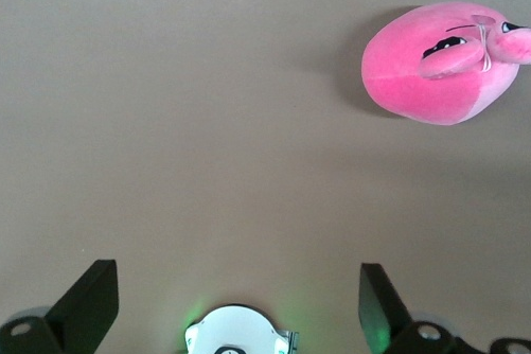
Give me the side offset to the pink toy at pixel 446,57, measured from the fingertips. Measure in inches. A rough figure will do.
right 7
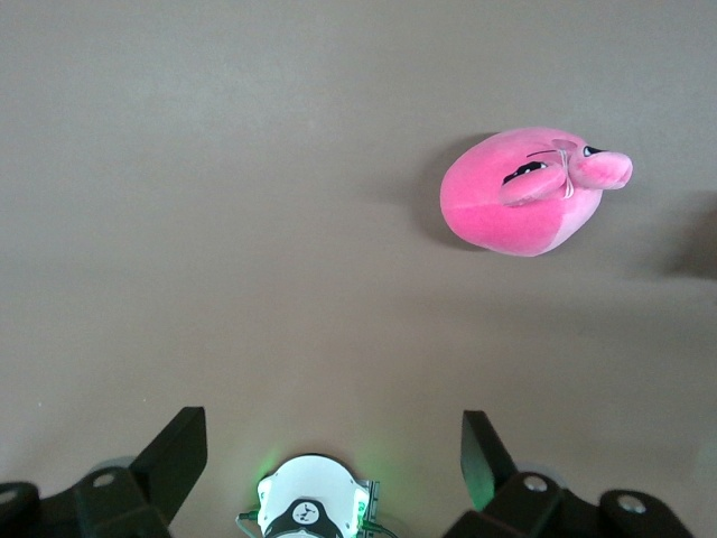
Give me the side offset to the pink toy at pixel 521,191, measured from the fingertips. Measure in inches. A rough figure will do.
right 6
